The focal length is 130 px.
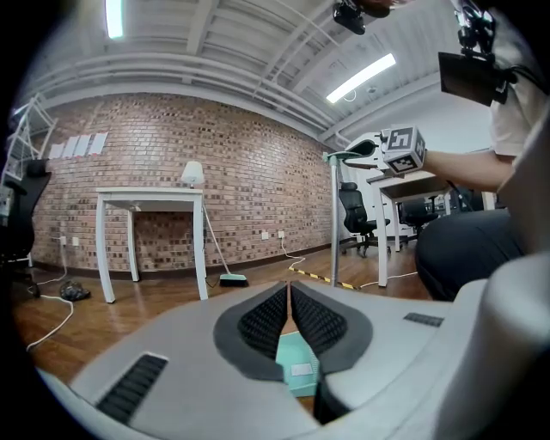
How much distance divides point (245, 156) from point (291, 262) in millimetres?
1530

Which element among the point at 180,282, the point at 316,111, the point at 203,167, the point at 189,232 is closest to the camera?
the point at 180,282

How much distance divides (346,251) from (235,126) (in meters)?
2.518

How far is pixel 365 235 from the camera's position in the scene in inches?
65.50

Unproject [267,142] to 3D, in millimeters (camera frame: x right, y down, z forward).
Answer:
(-234, -1157, 1827)

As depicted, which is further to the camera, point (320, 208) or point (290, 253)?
point (320, 208)

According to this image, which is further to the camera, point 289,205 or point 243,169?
point 289,205

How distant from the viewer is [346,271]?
3.635 feet

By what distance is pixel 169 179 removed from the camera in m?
1.079

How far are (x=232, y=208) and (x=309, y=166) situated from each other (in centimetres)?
163.2

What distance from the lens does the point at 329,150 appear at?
2809 mm

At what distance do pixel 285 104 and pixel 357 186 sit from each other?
74.36 inches

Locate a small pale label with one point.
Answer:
[302,369]

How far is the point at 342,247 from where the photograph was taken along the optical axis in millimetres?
2250

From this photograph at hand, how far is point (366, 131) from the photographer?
7.646ft

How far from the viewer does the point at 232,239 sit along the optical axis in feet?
4.645

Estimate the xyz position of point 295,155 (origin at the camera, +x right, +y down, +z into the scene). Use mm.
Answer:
(214, -1067, 2125)

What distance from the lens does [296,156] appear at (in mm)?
2145
